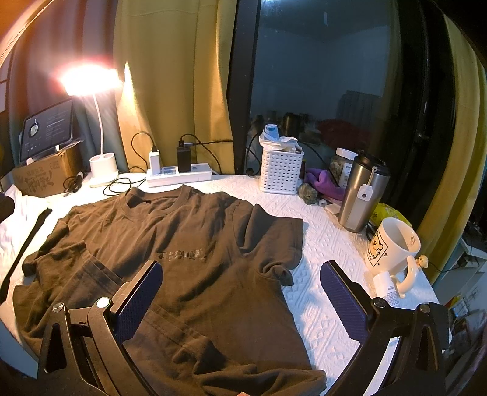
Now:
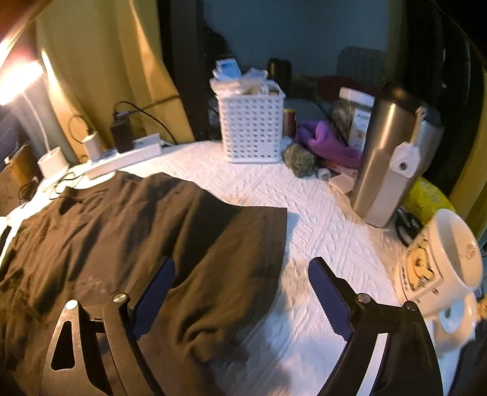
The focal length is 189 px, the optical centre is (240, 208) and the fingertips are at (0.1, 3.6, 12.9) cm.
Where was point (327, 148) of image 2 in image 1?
[325, 188]
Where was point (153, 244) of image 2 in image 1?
[230, 231]
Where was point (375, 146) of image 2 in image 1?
[351, 187]
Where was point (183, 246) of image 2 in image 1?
[250, 234]
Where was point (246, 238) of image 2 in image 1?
[282, 232]
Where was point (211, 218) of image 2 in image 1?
[263, 221]
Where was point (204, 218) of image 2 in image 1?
[259, 220]
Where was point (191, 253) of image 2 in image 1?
[254, 237]
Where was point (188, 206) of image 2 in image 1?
[250, 213]
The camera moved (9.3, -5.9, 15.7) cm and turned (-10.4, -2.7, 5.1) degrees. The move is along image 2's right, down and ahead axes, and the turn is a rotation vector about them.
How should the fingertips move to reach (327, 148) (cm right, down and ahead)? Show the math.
Match in image 1: (325, 188)
Lens distortion: too large to triangulate
Estimated depth: about 25.0 cm
Right of the camera: about 12.9 cm
Down from the camera: about -9.0 cm
From the fingertips = (right, down, depth) - fingertips = (12.9, -9.0, 25.0) - (0.1, 3.6, 12.9) = (12.8, -12.6, 12.1) cm
Would closing now pinch that exact spot? no
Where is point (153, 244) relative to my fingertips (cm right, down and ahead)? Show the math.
Match in image 1: (230, 231)
Lens distortion: too large to triangulate
Estimated depth: about 18.5 cm
Right of the camera: about -9.3 cm
Down from the camera: about 3.8 cm
From the fingertips = (right, down, depth) - fingertips = (-9.3, 3.8, 18.5) - (0.1, 3.6, 12.9) = (-9.4, 0.2, 5.6) cm
Would closing now pinch that exact spot? no
